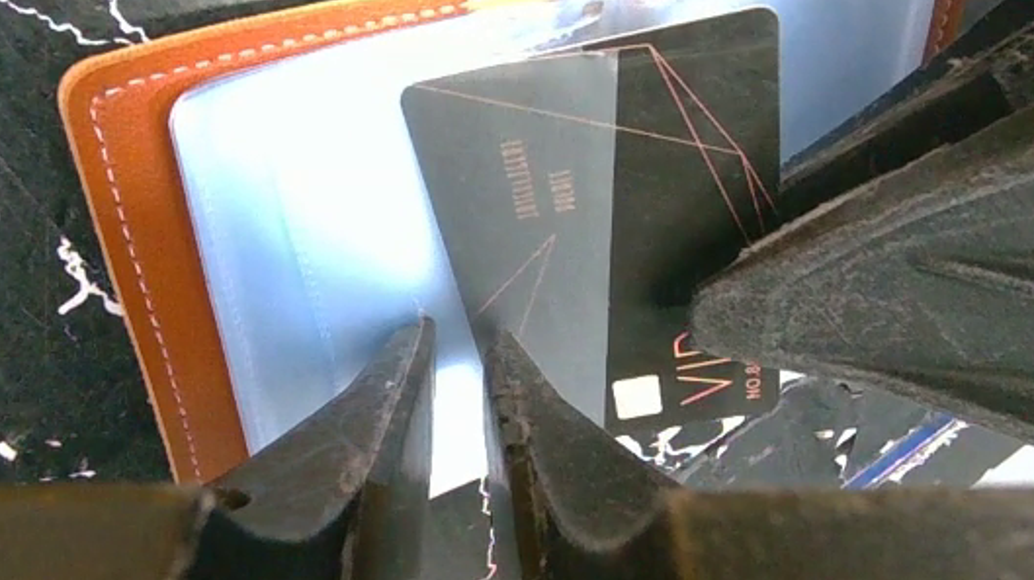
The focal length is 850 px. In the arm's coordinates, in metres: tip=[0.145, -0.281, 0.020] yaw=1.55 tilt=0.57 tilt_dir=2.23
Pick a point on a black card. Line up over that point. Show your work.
Black card: at (599, 153)
Where the gripper would land: (452, 341)
Gap right in the image ≈ 0.021 m
Gap up in the image ≈ 0.035 m
Image right, in the arm's axes = (cos(yaw), sin(yaw)) = (cos(1.55), sin(1.55)) = (0.021, 1.000)
Image up, in the arm's axes = (-sin(yaw), cos(yaw)) = (-1.000, 0.021)
Move = gap right × image right + gap up × image up = 0.021 × (0.021, 1.000) + 0.035 × (-1.000, 0.021) = (-0.035, 0.022) m
Target = tip + move = (0.145, -0.281) + (-0.035, 0.022) = (0.110, -0.259) m
Distance to move = √((-0.035)² + 0.022²) = 0.041 m
Lined up before moving (within 0.02 m)? 0.041 ≥ 0.02, so no
